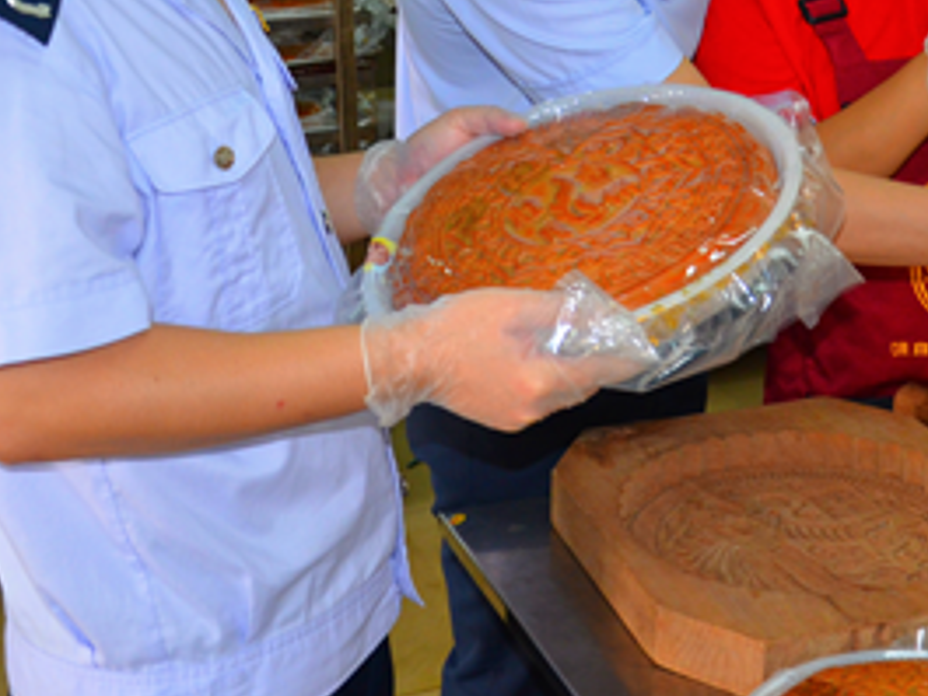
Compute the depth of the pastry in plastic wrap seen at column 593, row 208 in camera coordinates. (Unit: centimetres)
151.8 centimetres

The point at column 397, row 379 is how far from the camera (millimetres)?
1343 millimetres

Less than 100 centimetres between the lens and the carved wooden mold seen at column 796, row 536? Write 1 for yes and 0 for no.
0

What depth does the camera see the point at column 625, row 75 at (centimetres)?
174.9 centimetres

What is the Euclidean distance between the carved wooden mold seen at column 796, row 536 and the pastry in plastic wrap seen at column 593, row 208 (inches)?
12.1 inches

